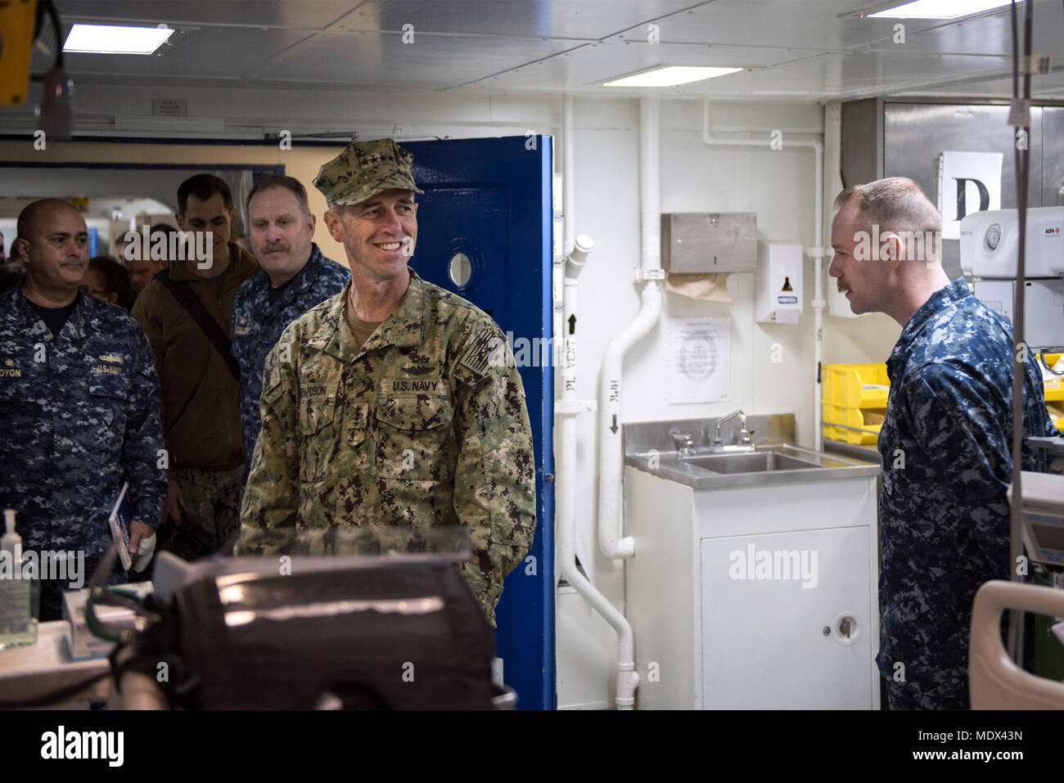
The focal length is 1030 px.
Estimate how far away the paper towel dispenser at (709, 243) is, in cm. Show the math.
Endpoints: (661, 243), (757, 243)
Actual size: about 39.5 cm
Size in pixels = 757 - 661 = 96 px
Depth = focal length * actual size / size in pixels = 1030 * 39.5 / 96 = 423.8 cm
